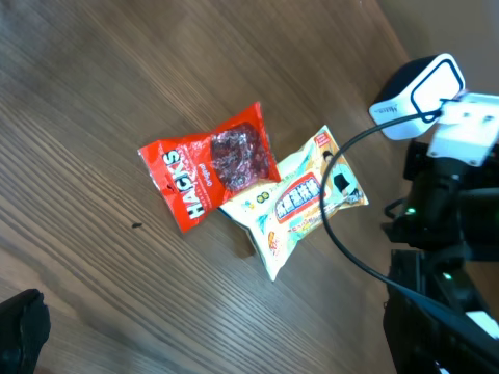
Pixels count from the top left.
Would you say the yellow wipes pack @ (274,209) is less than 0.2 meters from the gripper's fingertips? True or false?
false
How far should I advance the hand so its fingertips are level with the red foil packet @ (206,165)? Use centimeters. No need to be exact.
about 31 centimeters
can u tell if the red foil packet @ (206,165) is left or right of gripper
left
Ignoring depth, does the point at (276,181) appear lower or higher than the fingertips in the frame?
higher
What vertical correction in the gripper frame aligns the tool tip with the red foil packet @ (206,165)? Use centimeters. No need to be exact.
down 8 centimeters
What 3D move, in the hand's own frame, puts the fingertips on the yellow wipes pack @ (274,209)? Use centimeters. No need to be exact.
right 8 centimeters / down 16 centimeters / forward 33 centimeters
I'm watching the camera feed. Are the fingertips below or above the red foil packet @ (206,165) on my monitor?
below
